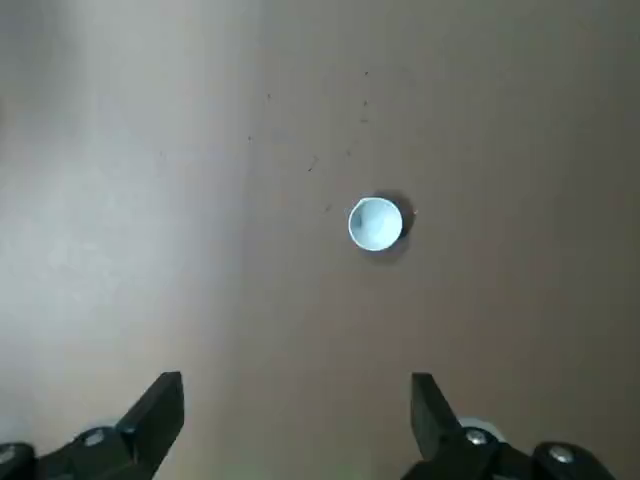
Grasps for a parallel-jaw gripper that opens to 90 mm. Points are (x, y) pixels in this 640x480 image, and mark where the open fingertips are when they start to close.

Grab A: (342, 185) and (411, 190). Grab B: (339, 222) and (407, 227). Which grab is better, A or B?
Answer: B

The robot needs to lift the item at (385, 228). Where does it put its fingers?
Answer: [[345, 240], [403, 204]]

